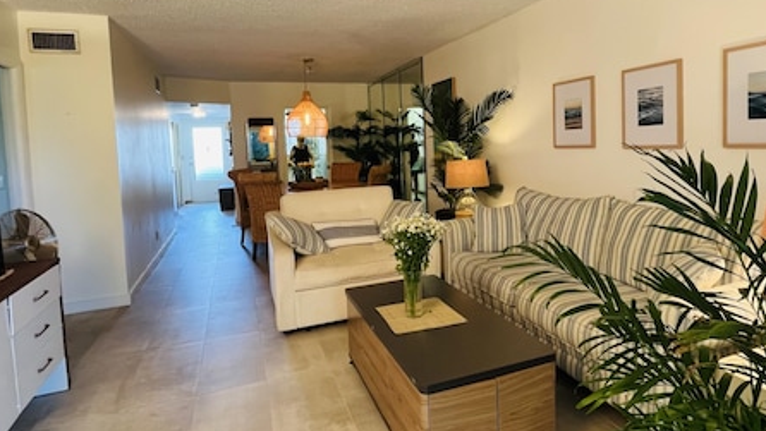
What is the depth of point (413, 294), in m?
2.301
